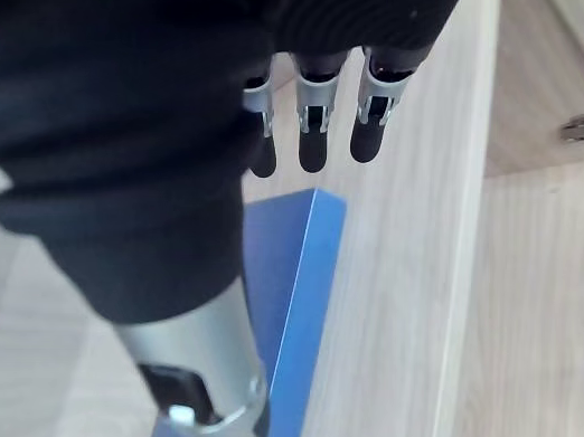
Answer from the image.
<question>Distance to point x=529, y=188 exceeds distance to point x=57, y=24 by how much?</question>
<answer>Looks like 50.5 centimeters.</answer>
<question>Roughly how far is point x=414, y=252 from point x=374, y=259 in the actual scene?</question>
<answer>About 3.0 centimeters.</answer>
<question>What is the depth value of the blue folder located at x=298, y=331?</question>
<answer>23.6 centimeters.</answer>
